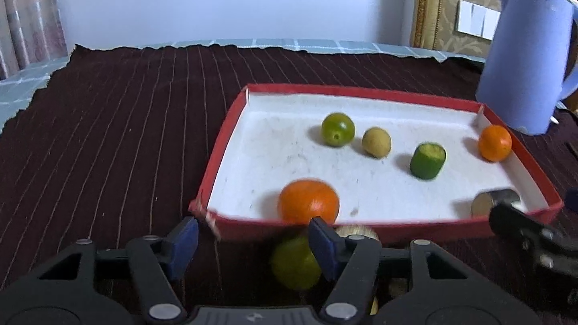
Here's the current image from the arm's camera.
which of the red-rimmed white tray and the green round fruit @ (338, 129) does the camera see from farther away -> green round fruit
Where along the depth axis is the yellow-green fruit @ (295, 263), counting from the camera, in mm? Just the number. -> 160
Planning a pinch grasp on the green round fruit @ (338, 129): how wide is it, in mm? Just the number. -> 34
